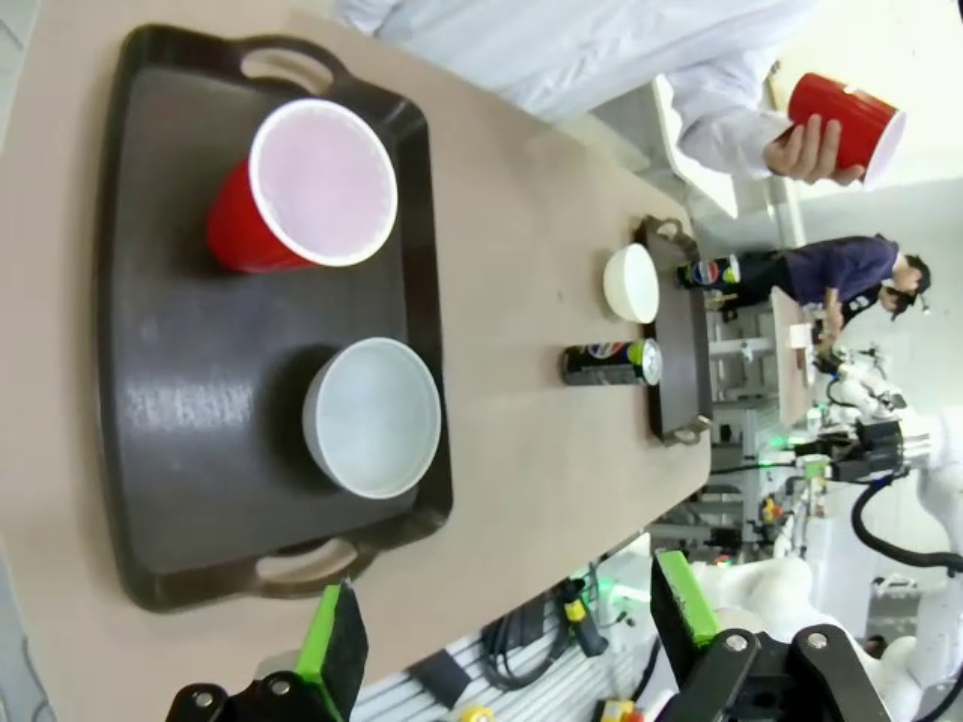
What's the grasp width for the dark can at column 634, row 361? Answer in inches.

1.9

